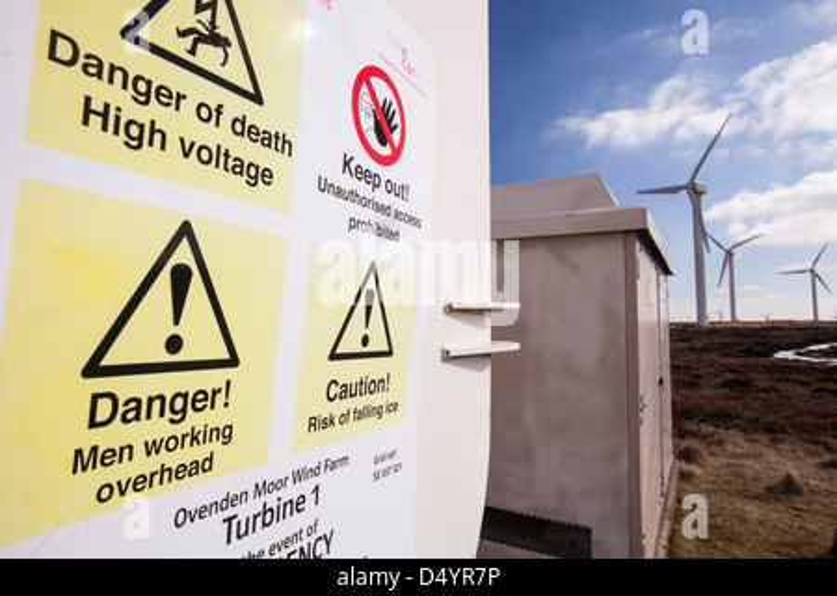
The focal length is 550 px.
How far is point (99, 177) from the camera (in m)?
0.416
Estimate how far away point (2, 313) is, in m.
0.374
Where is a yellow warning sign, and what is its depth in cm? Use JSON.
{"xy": [352, 354], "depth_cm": 64.0}
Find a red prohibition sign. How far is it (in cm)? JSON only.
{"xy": [380, 116], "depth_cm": 69.2}
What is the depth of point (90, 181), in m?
0.411
